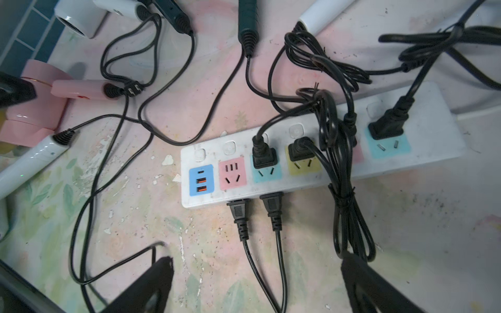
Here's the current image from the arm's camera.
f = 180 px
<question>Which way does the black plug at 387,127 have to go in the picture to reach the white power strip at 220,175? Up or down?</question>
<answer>down</answer>
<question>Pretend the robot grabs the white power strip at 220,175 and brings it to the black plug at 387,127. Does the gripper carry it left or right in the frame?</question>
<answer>right</answer>
